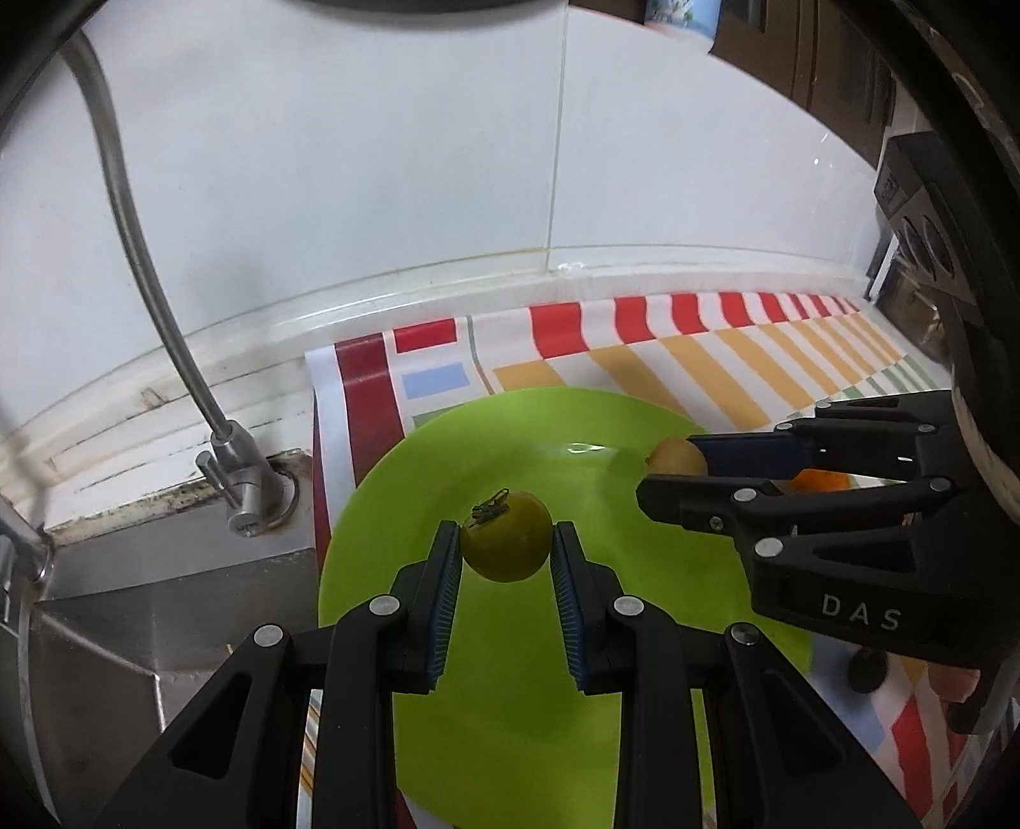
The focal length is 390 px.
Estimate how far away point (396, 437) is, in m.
0.220
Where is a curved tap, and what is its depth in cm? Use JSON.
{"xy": [242, 484], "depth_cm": 16.0}
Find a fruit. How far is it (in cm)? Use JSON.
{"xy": [674, 455], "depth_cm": 14.0}
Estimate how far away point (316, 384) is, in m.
0.234
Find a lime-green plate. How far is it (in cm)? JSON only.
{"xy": [572, 733], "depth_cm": 11.5}
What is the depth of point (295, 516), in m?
0.198
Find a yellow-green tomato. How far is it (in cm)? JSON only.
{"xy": [507, 536], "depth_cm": 10.4}
